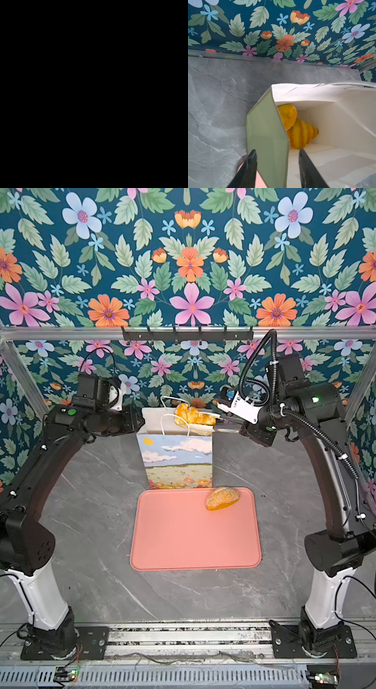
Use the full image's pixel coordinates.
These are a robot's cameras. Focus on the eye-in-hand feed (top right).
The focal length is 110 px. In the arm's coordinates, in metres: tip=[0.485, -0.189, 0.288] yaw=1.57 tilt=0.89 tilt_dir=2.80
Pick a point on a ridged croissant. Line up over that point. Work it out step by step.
Ridged croissant: at (302, 136)
Spot straight below the gripper: (244, 142)
Error right in the image ≈ 0.136 m
Error up in the image ≈ 0.015 m
Image right, in the arm's axes = (cos(yaw), sin(yaw)) = (cos(1.57), sin(1.57)) = (0.001, 1.000)
Image up, in the arm's axes = (-sin(yaw), cos(yaw)) = (-1.000, 0.001)
Move = error right × image right + error up × image up = 0.136 × (0.001, 1.000) + 0.015 × (-1.000, 0.001) = (-0.015, 0.136) m
Goal = tip + move = (0.485, -0.189) + (-0.015, 0.136) = (0.470, -0.053) m
Distance to move = √((-0.015)² + 0.136²) = 0.137 m
Lined up before the move (within 0.02 m)? 0.137 ≥ 0.02, so no
